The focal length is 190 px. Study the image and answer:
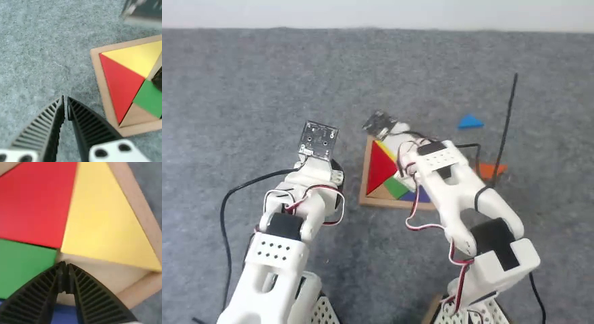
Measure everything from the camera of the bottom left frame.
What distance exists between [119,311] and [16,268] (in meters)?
0.068

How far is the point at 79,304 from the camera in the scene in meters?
0.093

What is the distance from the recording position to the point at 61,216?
118 millimetres

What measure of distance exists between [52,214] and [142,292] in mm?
82

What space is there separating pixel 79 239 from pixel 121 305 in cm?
5.0

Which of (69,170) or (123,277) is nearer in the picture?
(69,170)

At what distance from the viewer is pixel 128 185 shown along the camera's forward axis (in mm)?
121

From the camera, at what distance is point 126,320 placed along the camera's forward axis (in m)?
0.084

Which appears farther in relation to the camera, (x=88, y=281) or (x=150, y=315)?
(x=150, y=315)

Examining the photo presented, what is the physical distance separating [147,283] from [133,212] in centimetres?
5.1

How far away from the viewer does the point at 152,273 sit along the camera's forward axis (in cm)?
14.0

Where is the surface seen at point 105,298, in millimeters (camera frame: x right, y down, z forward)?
(12, 27, 95)

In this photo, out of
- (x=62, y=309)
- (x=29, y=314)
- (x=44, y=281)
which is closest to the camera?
(x=29, y=314)

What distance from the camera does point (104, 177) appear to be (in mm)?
117

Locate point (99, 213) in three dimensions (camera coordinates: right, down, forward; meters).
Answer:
(0.012, -0.019, 0.122)

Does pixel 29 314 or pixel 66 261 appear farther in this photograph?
pixel 66 261

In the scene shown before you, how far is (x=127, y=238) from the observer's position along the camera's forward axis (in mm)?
129

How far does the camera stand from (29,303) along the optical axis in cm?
9.1

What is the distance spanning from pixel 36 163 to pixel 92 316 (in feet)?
0.283

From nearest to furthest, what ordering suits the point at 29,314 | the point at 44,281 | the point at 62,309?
1. the point at 29,314
2. the point at 44,281
3. the point at 62,309

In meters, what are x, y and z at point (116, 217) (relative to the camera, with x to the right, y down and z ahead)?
(0.023, -0.016, 0.125)

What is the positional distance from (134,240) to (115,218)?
0.065 feet

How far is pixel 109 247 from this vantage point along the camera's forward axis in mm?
129
